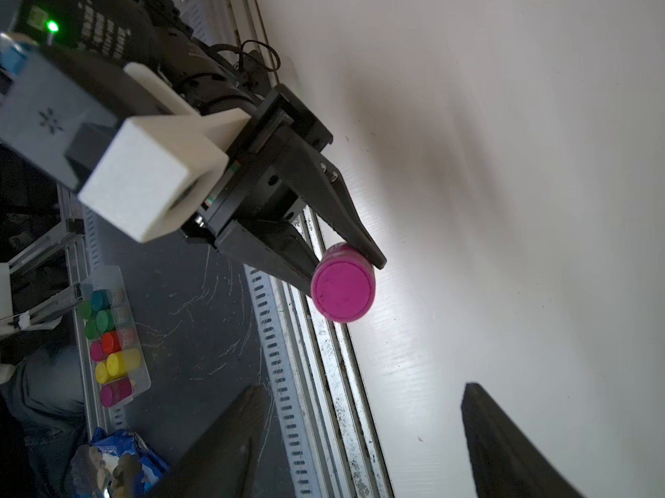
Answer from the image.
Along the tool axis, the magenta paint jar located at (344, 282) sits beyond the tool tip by 55 mm.
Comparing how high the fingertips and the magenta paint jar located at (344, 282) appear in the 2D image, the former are lower.
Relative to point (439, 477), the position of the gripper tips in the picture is higher.
